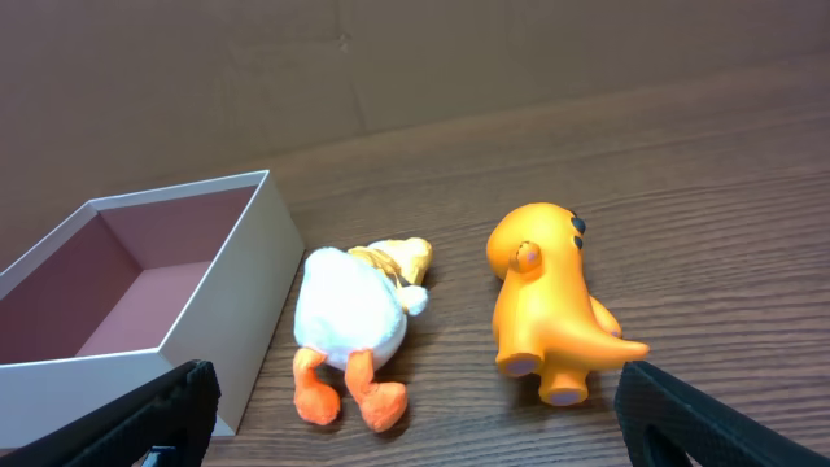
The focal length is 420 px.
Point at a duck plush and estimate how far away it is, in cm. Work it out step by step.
Location: (361, 291)
Endpoints: (294, 322), (404, 335)
Apparent size = sqrt((404 - 294)^2 + (335 - 322)^2) = 111 px
Physical size: about 7.1 cm
Depth = focal length * physical size / apparent size = 420 * 7.1 / 111 = 26.9 cm
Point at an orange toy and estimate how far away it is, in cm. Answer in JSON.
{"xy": [558, 331], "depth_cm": 21.7}
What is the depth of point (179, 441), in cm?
8.3
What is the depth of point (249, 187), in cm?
37.5
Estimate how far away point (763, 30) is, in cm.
52.3
